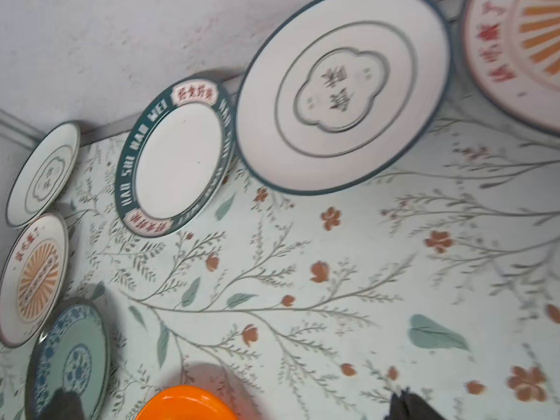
1. In the picture, is moving to the green-rimmed plate at pixel (x=176, y=151) from the centre a move towards or away from the right edge?
(A) towards (B) away from
(B) away from
2. Would a small pan to the right move the orange sunburst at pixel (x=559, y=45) closer to the edge of the picture?
(A) yes (B) no
(B) no
